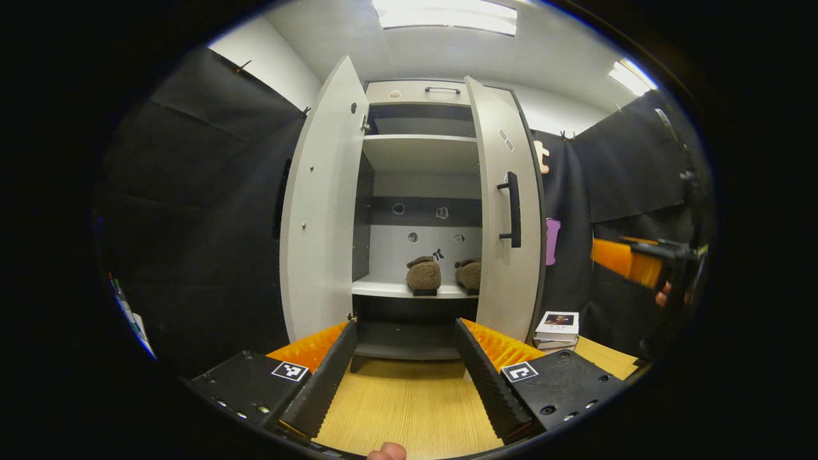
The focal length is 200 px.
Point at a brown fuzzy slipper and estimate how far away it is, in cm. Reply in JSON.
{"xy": [424, 269], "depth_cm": 43.0}
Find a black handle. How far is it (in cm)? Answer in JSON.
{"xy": [518, 241], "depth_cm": 33.3}
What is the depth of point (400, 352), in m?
0.452
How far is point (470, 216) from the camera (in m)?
0.755
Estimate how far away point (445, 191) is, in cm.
76.1
